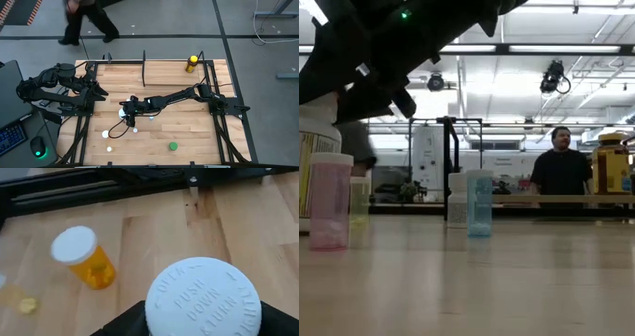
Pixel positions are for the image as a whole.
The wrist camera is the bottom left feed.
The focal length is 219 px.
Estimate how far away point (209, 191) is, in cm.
32.8
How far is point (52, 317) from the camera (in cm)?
25.0
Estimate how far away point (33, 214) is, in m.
0.350
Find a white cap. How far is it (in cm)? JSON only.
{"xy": [84, 257], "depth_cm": 20.9}
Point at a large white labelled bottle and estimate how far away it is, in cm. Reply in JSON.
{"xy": [203, 317], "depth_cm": 9.0}
